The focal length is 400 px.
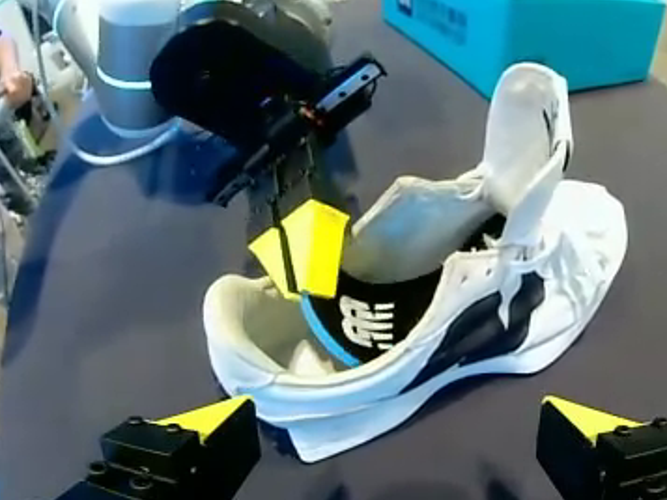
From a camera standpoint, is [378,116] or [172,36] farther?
[378,116]

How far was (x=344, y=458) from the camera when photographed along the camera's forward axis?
0.216 m

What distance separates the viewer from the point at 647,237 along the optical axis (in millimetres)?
263

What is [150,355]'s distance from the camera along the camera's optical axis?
0.287m

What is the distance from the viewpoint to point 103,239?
0.388 metres

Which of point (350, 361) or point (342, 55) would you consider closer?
point (350, 361)

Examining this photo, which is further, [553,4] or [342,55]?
[342,55]

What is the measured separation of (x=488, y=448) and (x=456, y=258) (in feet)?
0.427

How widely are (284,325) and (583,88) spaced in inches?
18.83

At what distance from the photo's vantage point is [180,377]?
0.887 ft

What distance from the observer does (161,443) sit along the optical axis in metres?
0.068

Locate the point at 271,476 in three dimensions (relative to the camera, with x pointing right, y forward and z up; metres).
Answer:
(-0.044, 0.216, -0.140)

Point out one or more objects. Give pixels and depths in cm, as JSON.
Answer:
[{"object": "insole", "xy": [368, 319], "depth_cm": 19.4}, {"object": "shoe", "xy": [570, 252], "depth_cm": 18.5}]

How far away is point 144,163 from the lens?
465mm

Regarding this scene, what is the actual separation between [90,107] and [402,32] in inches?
24.82

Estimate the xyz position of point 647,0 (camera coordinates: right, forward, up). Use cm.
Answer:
(38.8, 31.1, 34.0)

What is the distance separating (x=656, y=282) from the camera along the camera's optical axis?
9.27 inches

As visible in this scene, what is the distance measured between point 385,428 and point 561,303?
0.420 ft
